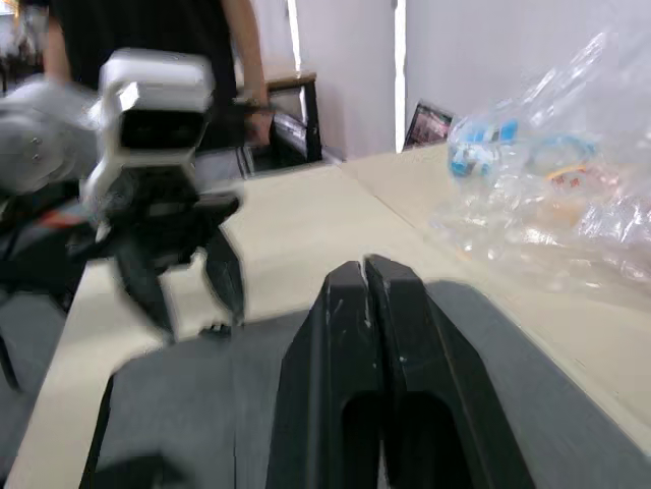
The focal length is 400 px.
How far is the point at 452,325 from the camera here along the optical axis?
0.067 metres

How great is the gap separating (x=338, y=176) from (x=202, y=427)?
46.5 cm

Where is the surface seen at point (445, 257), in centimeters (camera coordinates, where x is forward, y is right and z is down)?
(40.2, 12.1, 1.6)

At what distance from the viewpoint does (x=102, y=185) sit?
210mm

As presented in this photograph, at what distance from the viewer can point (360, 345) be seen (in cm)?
6.2

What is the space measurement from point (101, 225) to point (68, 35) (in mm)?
872

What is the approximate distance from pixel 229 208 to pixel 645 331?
317 millimetres

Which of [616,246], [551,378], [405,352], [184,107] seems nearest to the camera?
[405,352]

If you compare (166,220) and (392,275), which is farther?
(166,220)

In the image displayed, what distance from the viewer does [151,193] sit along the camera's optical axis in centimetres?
21.5

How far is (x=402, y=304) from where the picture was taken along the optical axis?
0.227 feet

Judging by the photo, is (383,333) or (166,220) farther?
(166,220)

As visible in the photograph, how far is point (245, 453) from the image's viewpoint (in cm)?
21.0

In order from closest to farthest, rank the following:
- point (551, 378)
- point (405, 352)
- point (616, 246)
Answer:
point (405, 352) < point (551, 378) < point (616, 246)

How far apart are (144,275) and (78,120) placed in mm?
125

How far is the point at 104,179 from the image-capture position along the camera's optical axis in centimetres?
20.8

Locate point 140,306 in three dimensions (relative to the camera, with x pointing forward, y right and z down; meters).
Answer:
(0.207, -0.096, 0.034)

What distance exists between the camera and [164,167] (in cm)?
21.2

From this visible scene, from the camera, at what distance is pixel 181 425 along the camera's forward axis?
230 millimetres

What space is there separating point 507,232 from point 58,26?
998 millimetres

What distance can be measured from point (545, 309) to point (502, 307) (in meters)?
0.034

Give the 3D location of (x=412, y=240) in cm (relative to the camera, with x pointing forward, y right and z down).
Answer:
(43.9, 9.6, 0.0)

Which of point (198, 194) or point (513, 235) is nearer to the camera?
point (198, 194)
